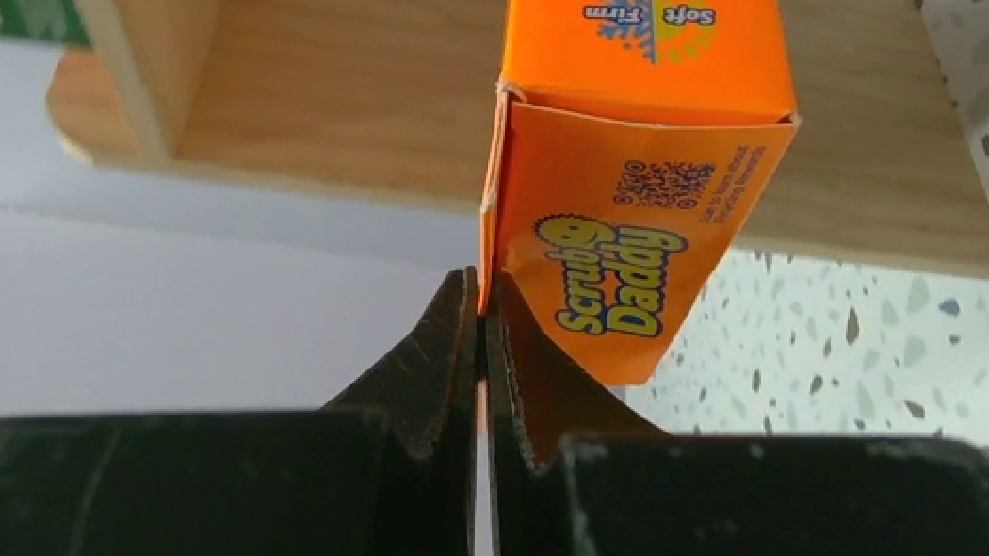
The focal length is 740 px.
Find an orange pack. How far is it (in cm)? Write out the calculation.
Position in the image: (648, 108)
Edges: (508, 41), (790, 74)
Size in the image = √((790 - 508)² + (74 - 41)²) = 284 px
Physical size ≈ 4.1 cm
Depth = focal length · physical size / size in the image = 740 · 4.1 / 284 = 10.7 cm
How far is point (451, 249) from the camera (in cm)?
101.5
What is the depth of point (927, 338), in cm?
42.4
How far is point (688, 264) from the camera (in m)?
0.136
